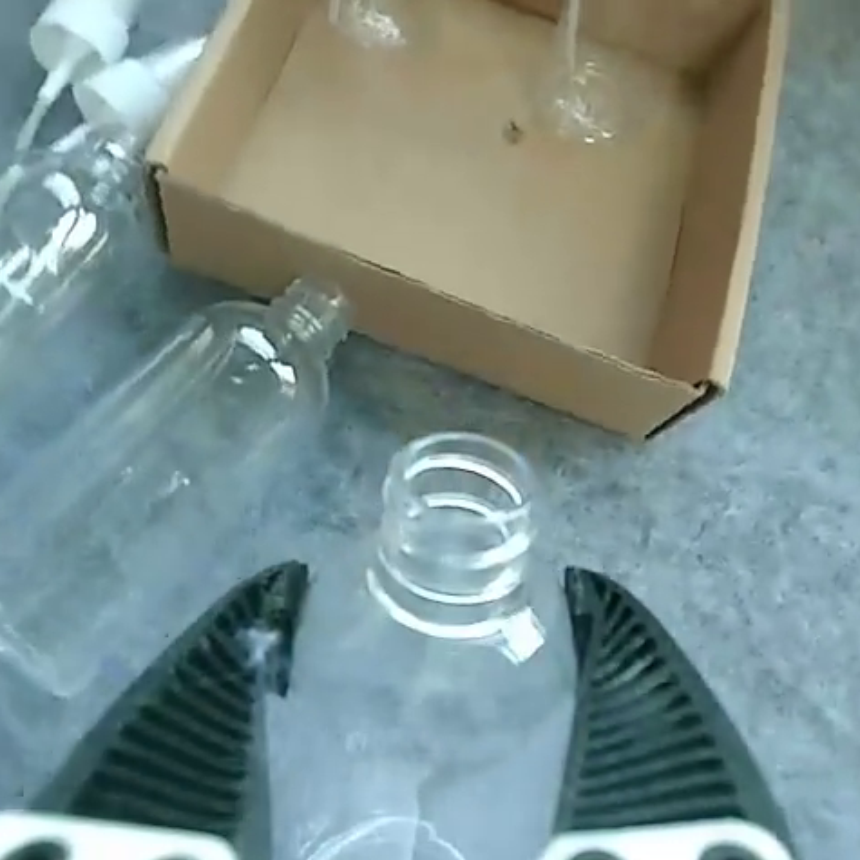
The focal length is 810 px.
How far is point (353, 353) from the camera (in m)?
0.233
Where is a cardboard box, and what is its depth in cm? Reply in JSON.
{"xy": [567, 272], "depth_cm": 25.8}
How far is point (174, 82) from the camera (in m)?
0.232
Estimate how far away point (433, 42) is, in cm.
27.7
